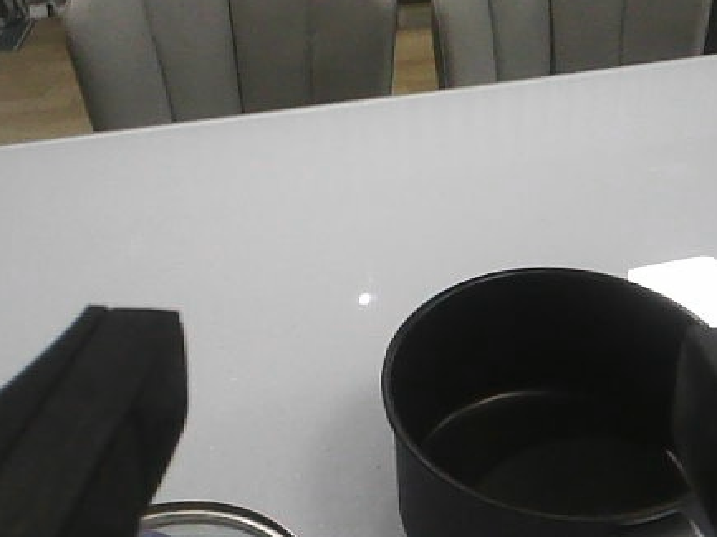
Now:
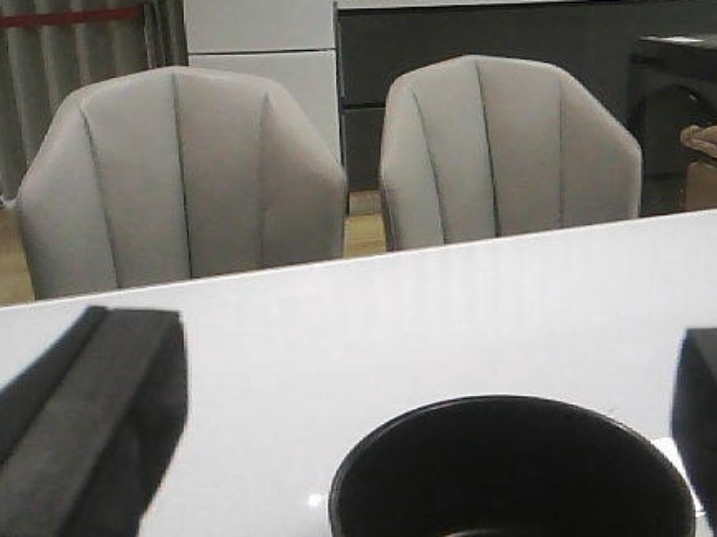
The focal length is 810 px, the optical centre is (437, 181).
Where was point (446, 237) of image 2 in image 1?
[498, 68]
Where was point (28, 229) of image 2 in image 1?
[77, 50]
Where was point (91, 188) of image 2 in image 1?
[136, 8]
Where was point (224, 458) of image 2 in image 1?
[277, 306]
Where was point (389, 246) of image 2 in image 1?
[440, 74]
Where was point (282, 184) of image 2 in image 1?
[329, 7]
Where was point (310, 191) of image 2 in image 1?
[358, 15]
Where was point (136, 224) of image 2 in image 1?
[183, 46]
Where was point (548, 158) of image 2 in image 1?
out of view
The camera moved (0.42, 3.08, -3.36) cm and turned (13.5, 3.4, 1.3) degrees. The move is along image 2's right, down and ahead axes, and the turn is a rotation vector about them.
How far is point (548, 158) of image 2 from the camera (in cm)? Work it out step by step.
In image 1: out of view, so can't triangulate
Depth by eye ~ 146.3 cm
